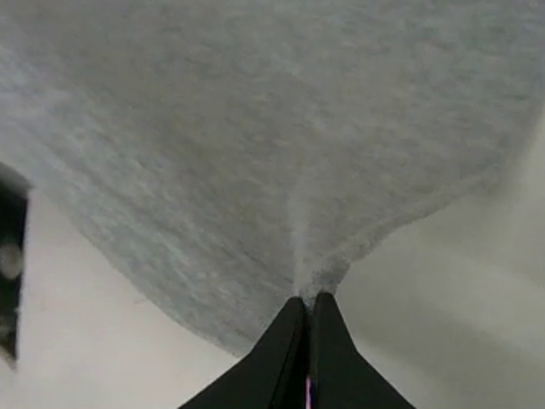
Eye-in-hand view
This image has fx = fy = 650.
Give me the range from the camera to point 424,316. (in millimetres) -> I'd say 236 mm.
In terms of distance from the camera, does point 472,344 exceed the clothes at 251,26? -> No.
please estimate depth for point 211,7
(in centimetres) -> Roughly 29 cm from the viewpoint.
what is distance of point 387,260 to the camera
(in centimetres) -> Depth: 24 cm.
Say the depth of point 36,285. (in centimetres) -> The camera is 42 cm from point 36,285.
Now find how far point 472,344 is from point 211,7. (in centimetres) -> Roughly 18 cm.
